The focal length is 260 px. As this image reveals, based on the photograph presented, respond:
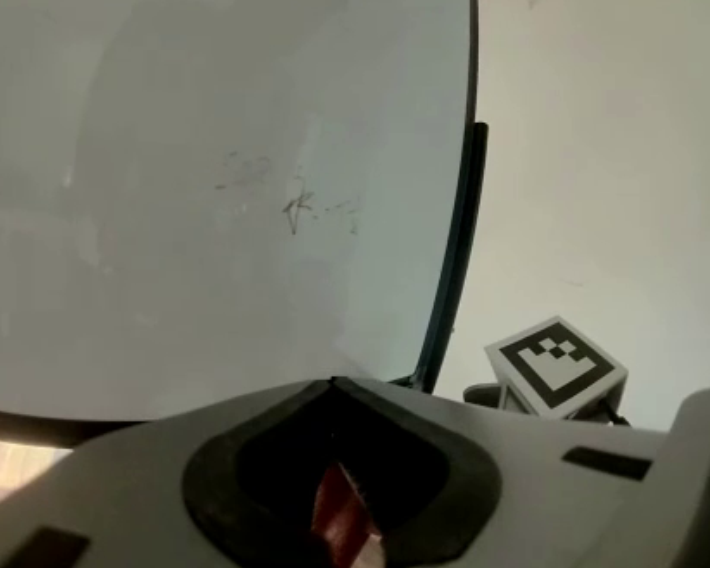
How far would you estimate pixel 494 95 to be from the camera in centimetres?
135.4

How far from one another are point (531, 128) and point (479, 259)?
2.798 feet

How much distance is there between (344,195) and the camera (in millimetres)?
168

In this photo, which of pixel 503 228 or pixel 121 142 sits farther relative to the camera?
pixel 503 228

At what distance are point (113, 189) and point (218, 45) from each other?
88mm

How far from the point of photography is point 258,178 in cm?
12.5

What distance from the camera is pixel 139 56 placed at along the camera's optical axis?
66mm

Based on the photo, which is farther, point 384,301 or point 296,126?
point 384,301

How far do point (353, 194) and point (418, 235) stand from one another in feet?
0.295

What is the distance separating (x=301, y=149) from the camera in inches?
5.40

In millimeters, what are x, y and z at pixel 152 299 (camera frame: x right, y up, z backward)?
(-96, -10, -104)

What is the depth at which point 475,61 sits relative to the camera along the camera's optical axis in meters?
0.257

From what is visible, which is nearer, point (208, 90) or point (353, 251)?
point (208, 90)

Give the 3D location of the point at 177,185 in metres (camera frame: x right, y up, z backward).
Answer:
(-0.082, 0.044, -0.099)

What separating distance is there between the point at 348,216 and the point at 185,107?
117mm

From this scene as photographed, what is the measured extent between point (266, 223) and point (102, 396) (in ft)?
0.421

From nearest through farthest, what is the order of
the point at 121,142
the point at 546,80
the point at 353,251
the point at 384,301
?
the point at 121,142 → the point at 353,251 → the point at 384,301 → the point at 546,80

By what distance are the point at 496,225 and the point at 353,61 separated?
1528 mm

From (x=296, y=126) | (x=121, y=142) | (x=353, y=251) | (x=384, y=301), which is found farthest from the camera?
(x=384, y=301)

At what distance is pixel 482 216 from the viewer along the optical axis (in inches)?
57.57

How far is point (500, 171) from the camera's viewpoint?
1.387 meters

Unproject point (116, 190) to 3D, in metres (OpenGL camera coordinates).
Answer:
(-0.102, 0.038, -0.081)

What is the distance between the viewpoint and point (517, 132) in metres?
1.301
